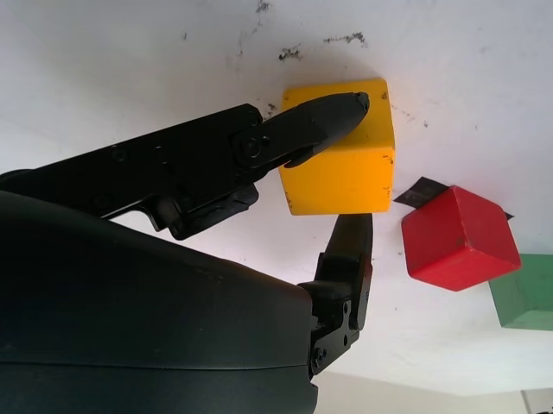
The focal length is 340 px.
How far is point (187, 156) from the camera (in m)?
0.083
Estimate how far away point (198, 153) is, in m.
0.085
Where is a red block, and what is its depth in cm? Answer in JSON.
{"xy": [460, 245], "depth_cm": 19.1}
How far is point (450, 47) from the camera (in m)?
0.144
